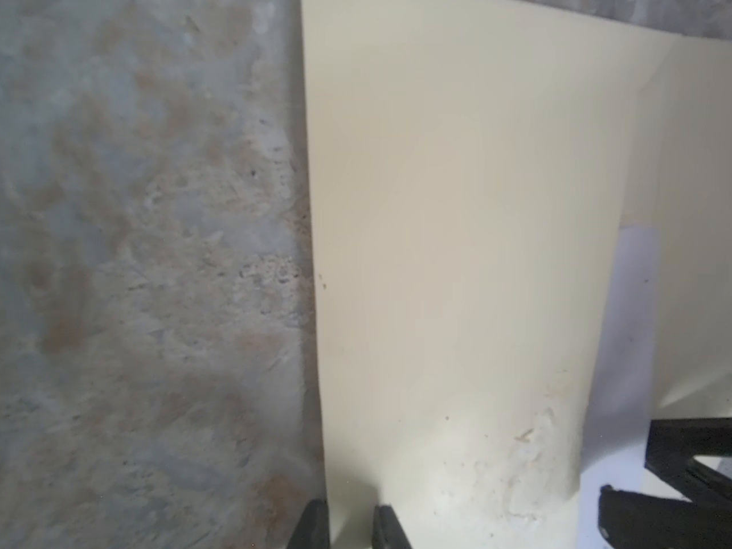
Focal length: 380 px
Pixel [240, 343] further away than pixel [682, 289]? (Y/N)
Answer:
N
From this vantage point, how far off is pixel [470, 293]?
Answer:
10 centimetres
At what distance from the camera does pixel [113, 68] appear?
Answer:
7 centimetres
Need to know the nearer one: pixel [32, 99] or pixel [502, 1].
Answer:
pixel [32, 99]
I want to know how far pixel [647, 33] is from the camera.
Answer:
11 centimetres
